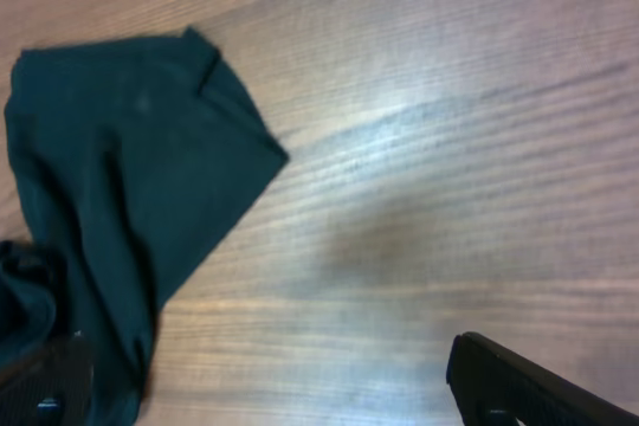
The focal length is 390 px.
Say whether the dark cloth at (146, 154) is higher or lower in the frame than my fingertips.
higher

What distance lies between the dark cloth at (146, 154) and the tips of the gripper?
about 236 mm

